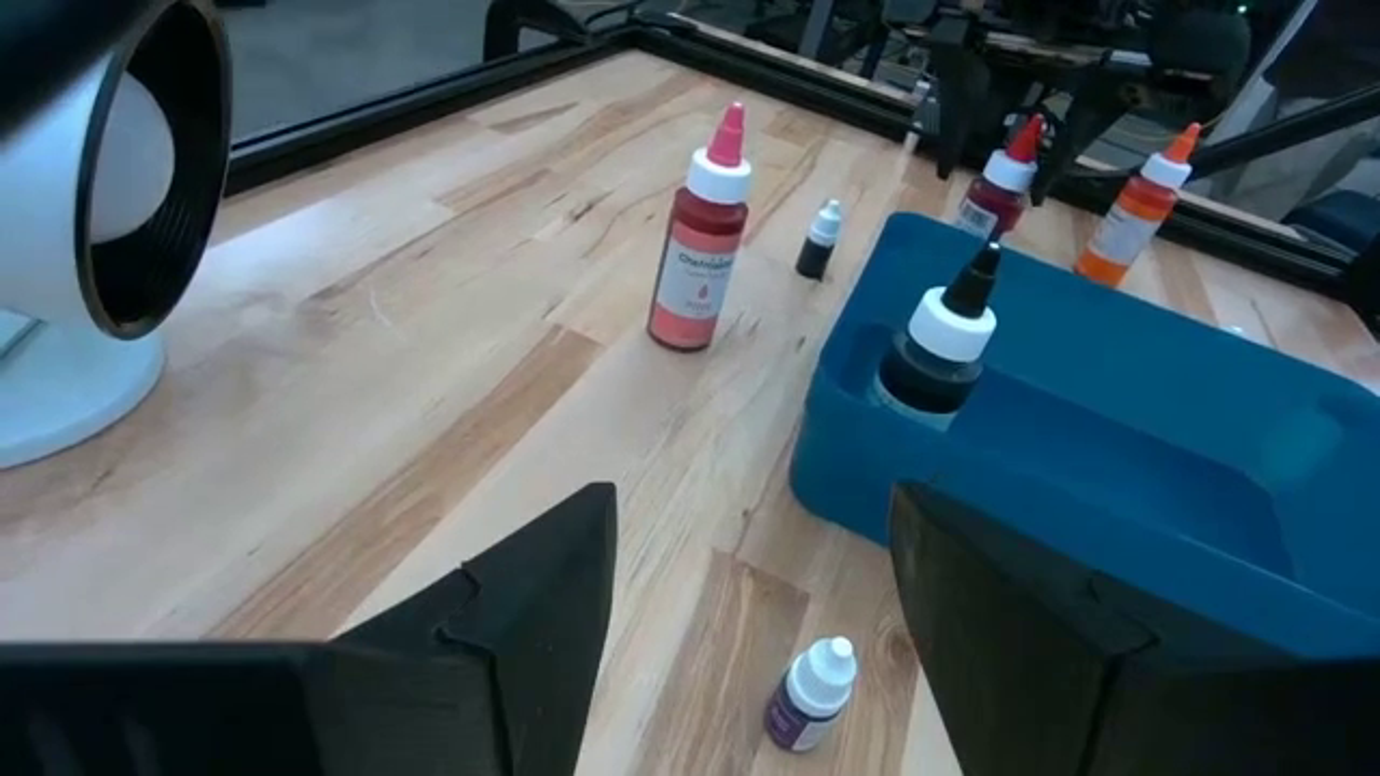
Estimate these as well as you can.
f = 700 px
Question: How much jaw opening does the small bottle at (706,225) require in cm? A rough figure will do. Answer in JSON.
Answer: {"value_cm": 3}

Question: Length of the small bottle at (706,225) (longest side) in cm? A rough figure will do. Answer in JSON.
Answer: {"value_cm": 12}

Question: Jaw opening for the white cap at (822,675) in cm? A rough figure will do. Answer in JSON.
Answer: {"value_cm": 2}

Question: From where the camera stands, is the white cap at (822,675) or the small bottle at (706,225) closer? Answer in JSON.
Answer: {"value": "white cap"}

